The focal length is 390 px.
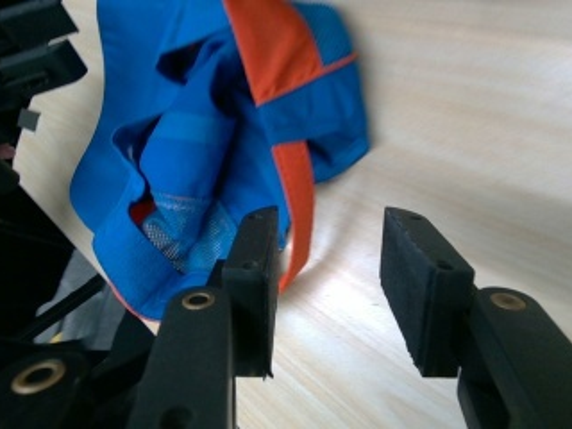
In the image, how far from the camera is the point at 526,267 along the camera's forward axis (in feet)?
0.447

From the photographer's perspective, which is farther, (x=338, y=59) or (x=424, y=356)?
(x=338, y=59)

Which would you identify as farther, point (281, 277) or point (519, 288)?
point (281, 277)

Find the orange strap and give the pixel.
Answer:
(301, 192)

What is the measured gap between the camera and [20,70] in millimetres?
223

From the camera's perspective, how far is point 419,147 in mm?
165

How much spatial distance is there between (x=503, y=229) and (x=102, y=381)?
0.138 meters

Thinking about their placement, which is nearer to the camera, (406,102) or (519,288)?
(519,288)

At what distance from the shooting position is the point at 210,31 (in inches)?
8.01

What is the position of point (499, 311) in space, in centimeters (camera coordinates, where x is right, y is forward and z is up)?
(3.7, 6.5, -1.7)

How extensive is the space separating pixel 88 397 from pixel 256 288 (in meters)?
0.031

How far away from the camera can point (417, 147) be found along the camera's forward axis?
166 mm

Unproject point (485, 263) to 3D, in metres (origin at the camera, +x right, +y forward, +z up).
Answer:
(0.076, 0.145, -0.019)

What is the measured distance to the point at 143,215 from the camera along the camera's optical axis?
0.714ft

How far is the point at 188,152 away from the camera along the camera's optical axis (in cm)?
19.5

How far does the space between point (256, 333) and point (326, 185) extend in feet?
0.409

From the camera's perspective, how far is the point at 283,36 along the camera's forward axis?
167 millimetres

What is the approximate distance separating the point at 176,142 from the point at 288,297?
0.317 ft
